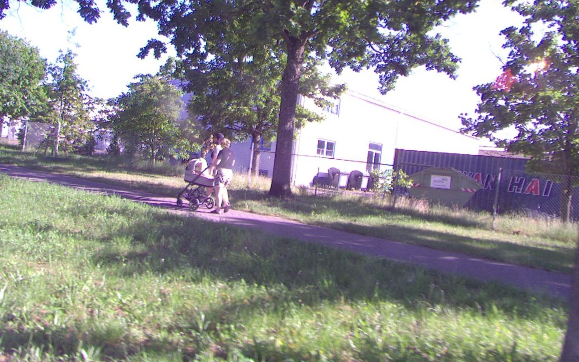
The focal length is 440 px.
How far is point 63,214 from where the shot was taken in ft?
25.3

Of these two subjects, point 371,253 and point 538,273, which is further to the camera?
point 538,273

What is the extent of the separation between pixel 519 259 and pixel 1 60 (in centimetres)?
3063

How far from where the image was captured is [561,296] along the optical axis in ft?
18.0

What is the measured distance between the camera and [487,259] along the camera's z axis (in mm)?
8175

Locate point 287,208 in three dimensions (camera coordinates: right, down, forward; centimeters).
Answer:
(-6, 71, 1187)

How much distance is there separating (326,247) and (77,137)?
2524 centimetres

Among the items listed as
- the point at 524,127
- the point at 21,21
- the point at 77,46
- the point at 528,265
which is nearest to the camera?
the point at 528,265

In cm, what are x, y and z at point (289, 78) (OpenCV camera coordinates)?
(1, -296, 1315)

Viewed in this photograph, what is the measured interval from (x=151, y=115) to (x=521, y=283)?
1945 cm

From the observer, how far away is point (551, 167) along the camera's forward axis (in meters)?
14.6

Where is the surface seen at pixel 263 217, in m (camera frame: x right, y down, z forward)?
(-0.59, 0.80, 10.08)

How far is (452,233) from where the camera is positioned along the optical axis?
10601 millimetres

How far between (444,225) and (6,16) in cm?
1311

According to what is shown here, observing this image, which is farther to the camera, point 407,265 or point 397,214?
point 397,214

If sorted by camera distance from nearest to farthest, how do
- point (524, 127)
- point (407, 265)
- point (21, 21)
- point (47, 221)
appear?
point (407, 265)
point (47, 221)
point (21, 21)
point (524, 127)

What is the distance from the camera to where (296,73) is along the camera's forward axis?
13173mm

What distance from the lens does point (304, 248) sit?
6.78 metres

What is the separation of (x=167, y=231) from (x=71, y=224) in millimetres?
1601

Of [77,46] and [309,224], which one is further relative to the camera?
[77,46]

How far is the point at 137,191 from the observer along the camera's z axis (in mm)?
12815

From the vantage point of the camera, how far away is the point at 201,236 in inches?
279

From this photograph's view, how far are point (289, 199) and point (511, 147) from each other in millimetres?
8638
